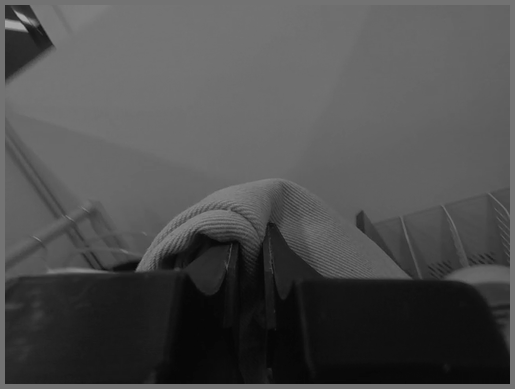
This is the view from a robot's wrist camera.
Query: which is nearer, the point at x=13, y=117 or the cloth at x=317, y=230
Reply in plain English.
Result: Of the cloth at x=317, y=230 and the point at x=13, y=117, the one nearer the lens is the cloth at x=317, y=230.
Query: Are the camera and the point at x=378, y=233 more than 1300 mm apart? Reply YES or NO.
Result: NO
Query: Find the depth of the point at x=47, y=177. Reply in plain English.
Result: Looking through the camera, the point at x=47, y=177 is about 881 mm away.
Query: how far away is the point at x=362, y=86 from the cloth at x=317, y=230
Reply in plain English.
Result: Taking depth into account, the cloth at x=317, y=230 and the point at x=362, y=86 are 525 mm apart.
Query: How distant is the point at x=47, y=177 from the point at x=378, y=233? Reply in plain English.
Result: A string stretched from the point at x=378, y=233 to the point at x=47, y=177 would measure 899 mm.
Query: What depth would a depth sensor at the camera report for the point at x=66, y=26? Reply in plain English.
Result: In camera coordinates, the point at x=66, y=26 has a depth of 722 mm.
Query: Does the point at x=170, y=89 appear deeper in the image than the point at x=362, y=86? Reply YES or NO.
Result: YES
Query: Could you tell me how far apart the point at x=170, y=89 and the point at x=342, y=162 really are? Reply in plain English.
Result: The point at x=170, y=89 and the point at x=342, y=162 are 412 mm apart.
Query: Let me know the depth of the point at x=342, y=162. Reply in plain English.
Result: The image puts the point at x=342, y=162 at a depth of 662 mm.
